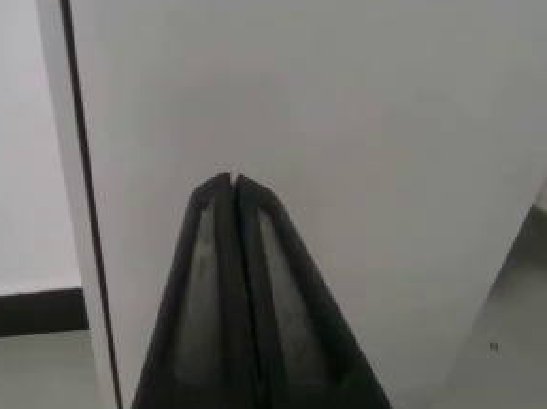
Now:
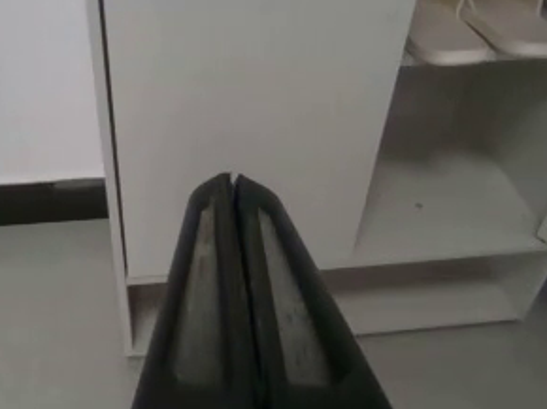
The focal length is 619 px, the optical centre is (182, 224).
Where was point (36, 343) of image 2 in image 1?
out of view
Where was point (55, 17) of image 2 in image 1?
[31, 112]
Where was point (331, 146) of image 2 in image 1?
[403, 332]
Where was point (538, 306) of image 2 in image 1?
out of view
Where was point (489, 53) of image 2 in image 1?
out of view
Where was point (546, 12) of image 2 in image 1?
out of view
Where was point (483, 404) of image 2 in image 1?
out of view
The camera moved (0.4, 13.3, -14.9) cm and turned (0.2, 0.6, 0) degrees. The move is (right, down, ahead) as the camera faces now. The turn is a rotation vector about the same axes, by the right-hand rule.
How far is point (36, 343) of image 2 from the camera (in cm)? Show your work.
Match in image 1: out of view, so can't triangulate
Estimated depth ≈ 71.2 cm
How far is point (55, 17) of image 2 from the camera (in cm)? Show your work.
Match in image 1: (31, 112)
Lens distortion: small
Corrected for the turn = (31, 112) rotated by (-0.2, -0.6, 0) degrees = (24, 114)
Disparity in y = 114 − 17 = 97 px
Pixels from centre = 114 − 224 = -110 px
Depth = (focal length × move down − pixels from centre × move ahead) / disparity = (619 × 13.3 − (-110) × (-14.9)) / 97 = (8232.7 − 1639) / 97 = 6593.7 / 97 = 68.0 cm
